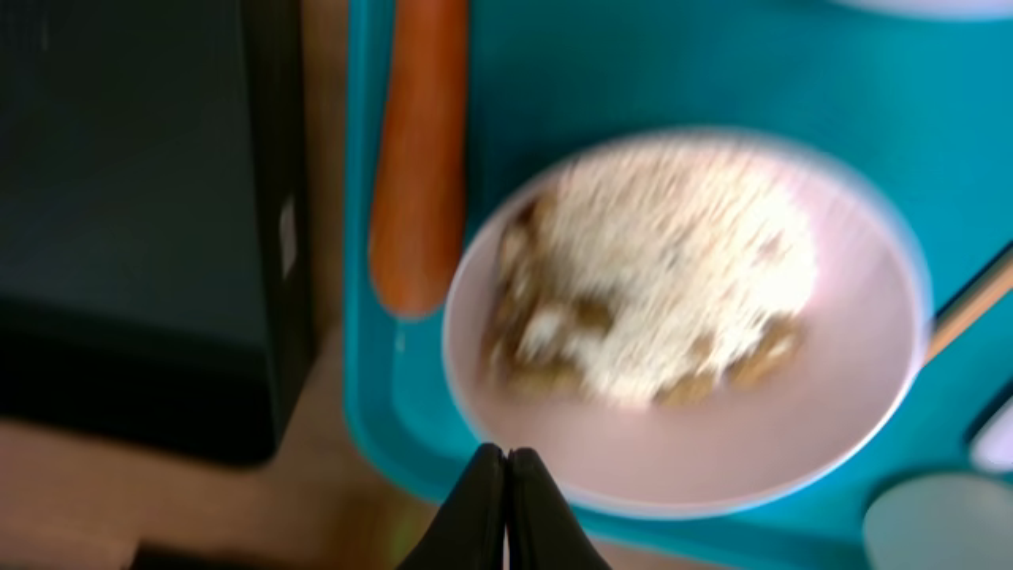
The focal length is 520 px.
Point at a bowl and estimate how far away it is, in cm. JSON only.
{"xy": [701, 459], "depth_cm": 17.0}
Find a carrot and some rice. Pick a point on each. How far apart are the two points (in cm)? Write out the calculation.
Carrot: at (417, 220), depth ≈ 14.8 cm
Rice: at (676, 236), depth ≈ 14.5 cm
Gap across the image ≈ 7.4 cm
Depth gap = 14.8 - 14.5 = 0.3 cm
Straight-line distance = √(gap across the image² + depth gap²) = √(7.4² + 0.3²) = 7.4 cm
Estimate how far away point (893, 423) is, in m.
0.19
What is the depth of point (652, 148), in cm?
13.4
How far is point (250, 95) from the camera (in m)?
0.13
